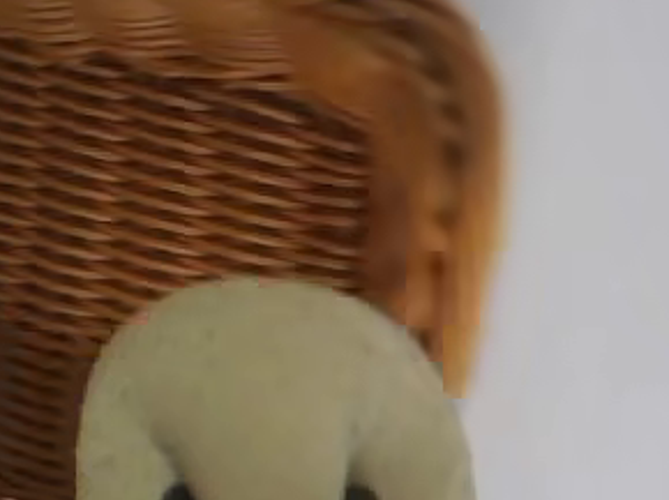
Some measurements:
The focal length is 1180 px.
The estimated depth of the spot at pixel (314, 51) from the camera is 23.4 cm.
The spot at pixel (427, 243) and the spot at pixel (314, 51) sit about 5.3 cm from each other.
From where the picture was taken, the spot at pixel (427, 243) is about 20.3 cm away.
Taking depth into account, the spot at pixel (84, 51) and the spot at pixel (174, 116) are 2.7 cm apart.
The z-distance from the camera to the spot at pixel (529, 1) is 27.8 cm.
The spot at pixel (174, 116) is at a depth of 29.2 cm.
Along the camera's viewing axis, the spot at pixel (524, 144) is 28.1 cm out.
